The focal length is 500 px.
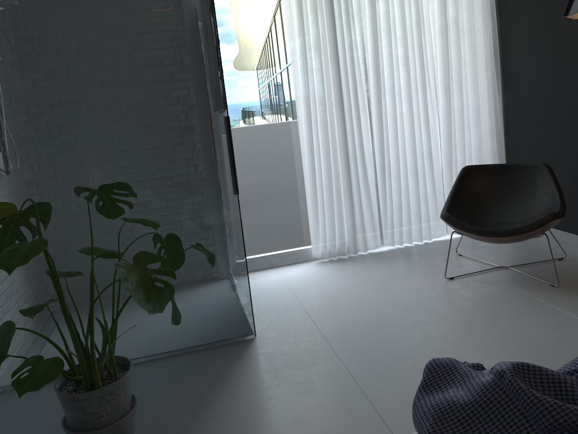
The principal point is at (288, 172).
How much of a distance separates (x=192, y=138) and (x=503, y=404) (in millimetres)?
2006

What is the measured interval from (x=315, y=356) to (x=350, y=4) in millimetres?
2688

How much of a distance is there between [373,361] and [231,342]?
83cm

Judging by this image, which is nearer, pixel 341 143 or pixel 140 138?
pixel 140 138

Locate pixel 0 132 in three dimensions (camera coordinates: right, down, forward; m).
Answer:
(-1.43, -0.20, 2.46)

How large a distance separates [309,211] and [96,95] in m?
2.03

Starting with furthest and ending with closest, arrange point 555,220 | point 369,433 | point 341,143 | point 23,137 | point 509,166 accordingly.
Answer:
1. point 341,143
2. point 509,166
3. point 555,220
4. point 23,137
5. point 369,433

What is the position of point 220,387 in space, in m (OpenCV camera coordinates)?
(-0.32, 1.02, 2.38)

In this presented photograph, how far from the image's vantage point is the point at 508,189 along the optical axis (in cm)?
369

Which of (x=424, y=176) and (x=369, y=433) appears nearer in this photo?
(x=369, y=433)

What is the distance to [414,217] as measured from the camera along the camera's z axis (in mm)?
4290

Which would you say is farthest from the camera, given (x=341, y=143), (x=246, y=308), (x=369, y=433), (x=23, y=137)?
(x=341, y=143)

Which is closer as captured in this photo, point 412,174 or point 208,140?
point 208,140

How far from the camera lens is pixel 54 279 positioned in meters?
1.89

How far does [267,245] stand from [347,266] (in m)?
0.69

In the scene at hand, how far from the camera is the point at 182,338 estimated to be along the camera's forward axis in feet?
9.09

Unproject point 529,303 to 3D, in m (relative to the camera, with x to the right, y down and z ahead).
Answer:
(1.40, 0.76, 2.90)

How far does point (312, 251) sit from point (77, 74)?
7.60 ft

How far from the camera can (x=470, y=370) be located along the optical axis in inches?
46.3

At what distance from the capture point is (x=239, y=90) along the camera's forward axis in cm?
395

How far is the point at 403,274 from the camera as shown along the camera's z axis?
11.8 feet

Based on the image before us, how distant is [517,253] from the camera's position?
148 inches

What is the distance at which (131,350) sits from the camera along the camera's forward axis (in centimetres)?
271
